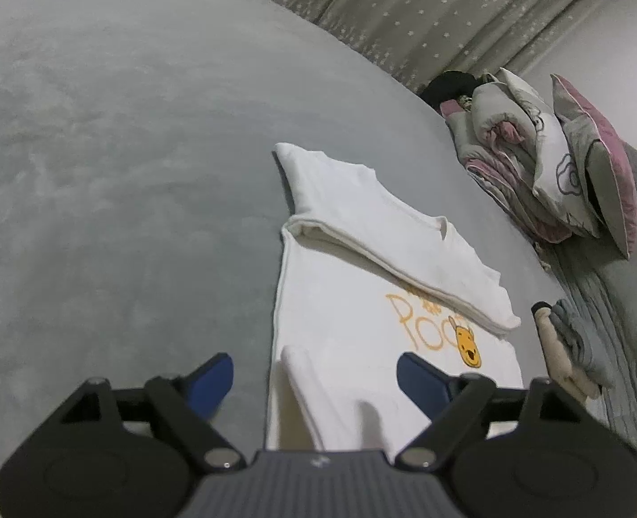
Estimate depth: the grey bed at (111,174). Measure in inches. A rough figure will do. Roughly 8 in from the viewpoint.
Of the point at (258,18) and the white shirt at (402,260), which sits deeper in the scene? The more distant is the point at (258,18).
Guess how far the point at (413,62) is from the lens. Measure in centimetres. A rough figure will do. The depth is 212 cm.
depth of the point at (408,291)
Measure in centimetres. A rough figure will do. It's 32 cm away.
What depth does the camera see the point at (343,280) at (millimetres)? Looks like 268 mm.
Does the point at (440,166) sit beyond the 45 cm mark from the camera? Yes
